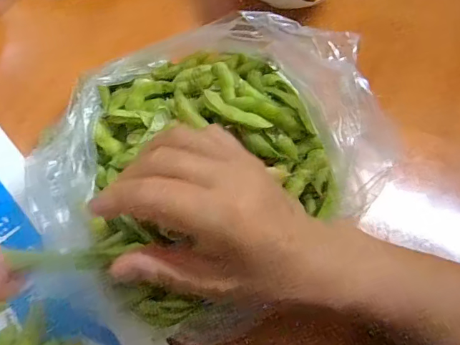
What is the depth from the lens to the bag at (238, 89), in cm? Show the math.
Edge pixels: (25, 168), (391, 168)
Physical size across the line of sight ≈ 27.2 cm
Apparent size = 391 − 25 = 366 px
Focal length ≈ 430 px
Distance = focal length × physical size / apparent size = 430 × 27.2 / 366 = 32.0 cm
